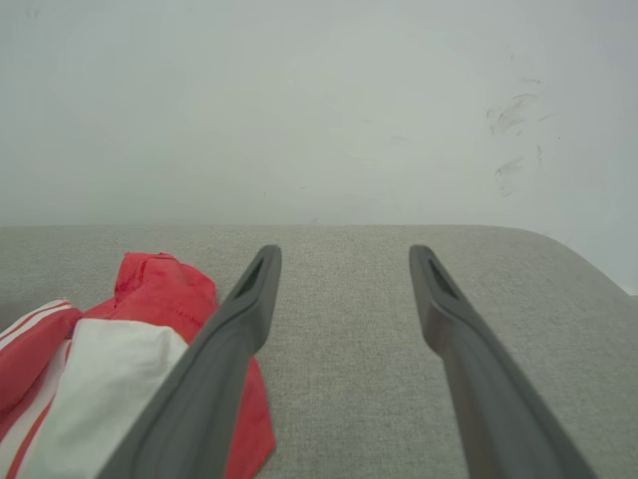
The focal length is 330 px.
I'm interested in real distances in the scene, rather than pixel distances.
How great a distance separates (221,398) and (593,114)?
27.22 inches

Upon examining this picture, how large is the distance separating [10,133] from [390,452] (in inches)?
28.75

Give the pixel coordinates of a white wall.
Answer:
(342, 100)

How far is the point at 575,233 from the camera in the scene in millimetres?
616

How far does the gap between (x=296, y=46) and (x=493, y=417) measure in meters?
0.527

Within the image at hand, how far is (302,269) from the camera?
31.9 cm

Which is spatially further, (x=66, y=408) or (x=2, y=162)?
(x=2, y=162)

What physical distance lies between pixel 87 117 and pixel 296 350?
1.779 ft

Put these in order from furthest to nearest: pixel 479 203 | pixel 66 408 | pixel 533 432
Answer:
pixel 479 203, pixel 66 408, pixel 533 432

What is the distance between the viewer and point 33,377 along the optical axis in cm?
18.2

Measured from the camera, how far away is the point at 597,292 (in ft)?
0.953

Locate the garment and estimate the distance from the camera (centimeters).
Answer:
[84, 360], 15.8 centimeters

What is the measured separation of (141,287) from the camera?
0.224 m

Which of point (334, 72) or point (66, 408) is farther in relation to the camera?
point (334, 72)

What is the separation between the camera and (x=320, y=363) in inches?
8.75

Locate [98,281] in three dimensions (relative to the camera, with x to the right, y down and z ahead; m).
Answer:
(-0.199, 0.038, 0.304)

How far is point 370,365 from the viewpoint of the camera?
22.1cm

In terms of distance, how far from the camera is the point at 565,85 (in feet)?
1.576

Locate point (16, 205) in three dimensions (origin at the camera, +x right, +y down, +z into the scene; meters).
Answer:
(-0.560, -0.062, 0.617)
